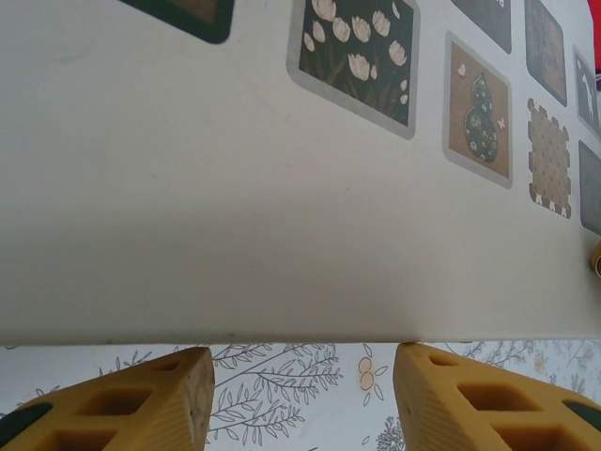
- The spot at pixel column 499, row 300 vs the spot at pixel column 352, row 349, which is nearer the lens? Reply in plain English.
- The spot at pixel column 499, row 300, I think.
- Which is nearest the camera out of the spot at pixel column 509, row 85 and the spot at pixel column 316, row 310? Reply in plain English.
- The spot at pixel column 316, row 310.
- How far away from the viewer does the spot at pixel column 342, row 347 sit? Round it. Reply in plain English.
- The spot at pixel column 342, row 347 sits about 18 cm away.
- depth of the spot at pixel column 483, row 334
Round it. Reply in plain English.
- About 10 cm.
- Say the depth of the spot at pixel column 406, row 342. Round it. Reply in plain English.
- It's roughly 9 cm from the lens.
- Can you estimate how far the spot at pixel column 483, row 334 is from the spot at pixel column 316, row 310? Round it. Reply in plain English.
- Around 6 cm.
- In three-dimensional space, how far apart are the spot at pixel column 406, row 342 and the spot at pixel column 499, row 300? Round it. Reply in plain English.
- Around 4 cm, point to point.
